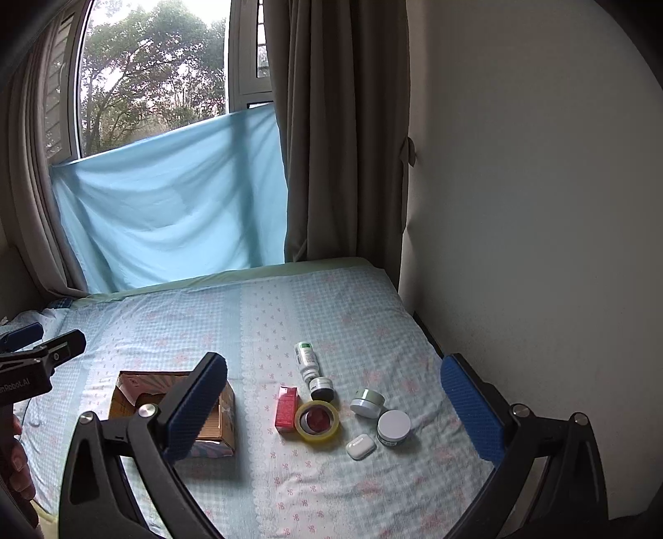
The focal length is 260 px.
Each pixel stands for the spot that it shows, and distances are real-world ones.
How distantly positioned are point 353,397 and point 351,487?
0.22 m

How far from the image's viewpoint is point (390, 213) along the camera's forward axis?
940 millimetres

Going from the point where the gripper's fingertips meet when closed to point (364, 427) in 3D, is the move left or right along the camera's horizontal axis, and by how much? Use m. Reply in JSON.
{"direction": "right", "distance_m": 0.070}

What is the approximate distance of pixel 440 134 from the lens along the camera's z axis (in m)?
0.64

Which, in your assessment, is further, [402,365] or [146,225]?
[146,225]

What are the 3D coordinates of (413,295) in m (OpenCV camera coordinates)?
(0.338, 0.049, 1.019)

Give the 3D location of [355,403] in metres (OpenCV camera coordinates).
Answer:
(0.048, 0.250, 0.492)

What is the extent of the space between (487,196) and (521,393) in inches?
19.76

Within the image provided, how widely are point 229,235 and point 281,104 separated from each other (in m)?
0.62

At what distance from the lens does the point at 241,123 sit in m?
0.83

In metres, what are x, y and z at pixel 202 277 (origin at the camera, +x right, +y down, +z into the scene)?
(-0.523, -0.026, 0.938)

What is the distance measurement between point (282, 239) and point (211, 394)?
1.13m

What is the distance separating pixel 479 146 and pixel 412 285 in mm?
627

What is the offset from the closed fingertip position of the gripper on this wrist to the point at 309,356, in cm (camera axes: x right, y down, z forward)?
(-5.6, 14.2, 47.4)

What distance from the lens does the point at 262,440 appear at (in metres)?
0.46

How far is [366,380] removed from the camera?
0.58m

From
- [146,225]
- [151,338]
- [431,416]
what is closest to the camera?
[431,416]

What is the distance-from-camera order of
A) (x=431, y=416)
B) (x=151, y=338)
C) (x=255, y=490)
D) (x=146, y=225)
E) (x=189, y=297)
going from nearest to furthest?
(x=255, y=490) → (x=431, y=416) → (x=151, y=338) → (x=189, y=297) → (x=146, y=225)

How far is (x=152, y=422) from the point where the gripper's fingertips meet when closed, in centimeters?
9.3

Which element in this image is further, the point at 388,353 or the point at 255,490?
the point at 388,353

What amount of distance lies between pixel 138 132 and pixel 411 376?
139.0 centimetres

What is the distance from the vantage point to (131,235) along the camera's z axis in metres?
0.92

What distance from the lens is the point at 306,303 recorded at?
810mm

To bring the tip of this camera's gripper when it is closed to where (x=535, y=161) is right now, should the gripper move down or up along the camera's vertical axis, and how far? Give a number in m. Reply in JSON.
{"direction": "up", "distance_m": 0.289}

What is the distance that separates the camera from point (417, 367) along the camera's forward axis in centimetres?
60.5

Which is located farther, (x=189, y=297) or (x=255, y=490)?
(x=189, y=297)

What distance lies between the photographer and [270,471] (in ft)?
1.32
